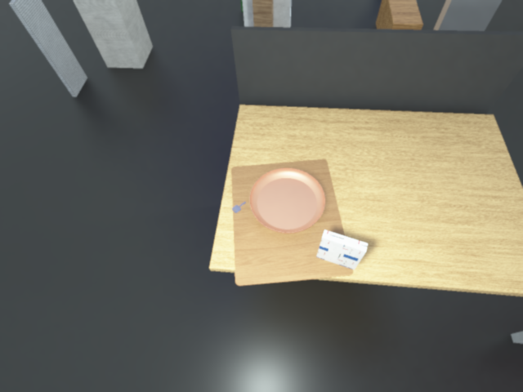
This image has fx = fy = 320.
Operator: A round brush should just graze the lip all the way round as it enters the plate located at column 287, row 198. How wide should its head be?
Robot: 24.2 centimeters
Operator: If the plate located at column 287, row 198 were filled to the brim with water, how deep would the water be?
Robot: 2.6 centimeters
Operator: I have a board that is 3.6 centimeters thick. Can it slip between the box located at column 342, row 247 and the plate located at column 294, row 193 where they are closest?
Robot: yep
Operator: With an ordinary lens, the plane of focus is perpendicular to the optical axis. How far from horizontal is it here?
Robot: 32°
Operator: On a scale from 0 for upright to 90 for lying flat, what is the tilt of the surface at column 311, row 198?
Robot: 89°
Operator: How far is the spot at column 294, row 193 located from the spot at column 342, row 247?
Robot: 29.3 centimeters
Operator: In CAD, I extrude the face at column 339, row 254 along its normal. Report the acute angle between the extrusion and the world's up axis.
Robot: 90°
